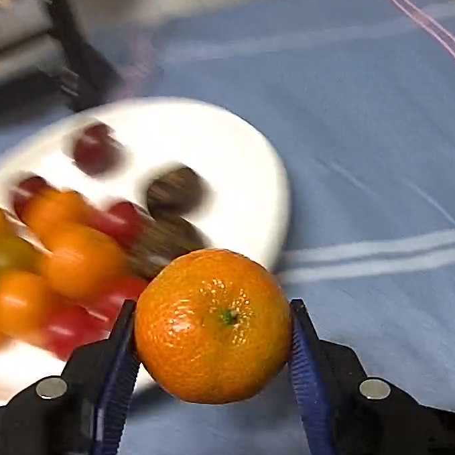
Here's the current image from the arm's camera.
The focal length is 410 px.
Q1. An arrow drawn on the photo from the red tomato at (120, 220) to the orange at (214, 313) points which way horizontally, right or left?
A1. Right

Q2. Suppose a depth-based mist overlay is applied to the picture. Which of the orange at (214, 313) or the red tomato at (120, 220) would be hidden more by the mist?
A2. The red tomato

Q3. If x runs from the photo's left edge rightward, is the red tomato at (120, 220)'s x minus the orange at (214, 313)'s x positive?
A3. No

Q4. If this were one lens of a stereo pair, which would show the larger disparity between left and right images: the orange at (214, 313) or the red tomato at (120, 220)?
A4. The orange

